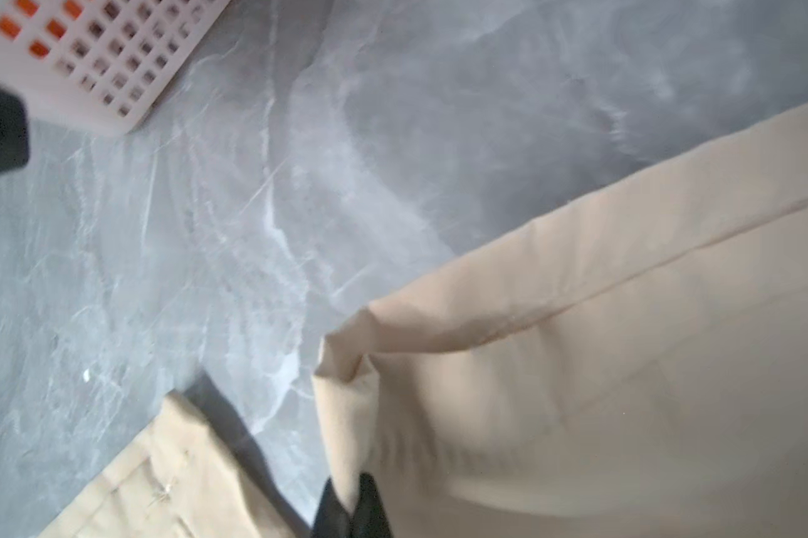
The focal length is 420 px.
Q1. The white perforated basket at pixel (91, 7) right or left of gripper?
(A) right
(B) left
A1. B

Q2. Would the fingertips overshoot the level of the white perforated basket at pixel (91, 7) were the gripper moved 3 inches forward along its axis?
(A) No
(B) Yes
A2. A

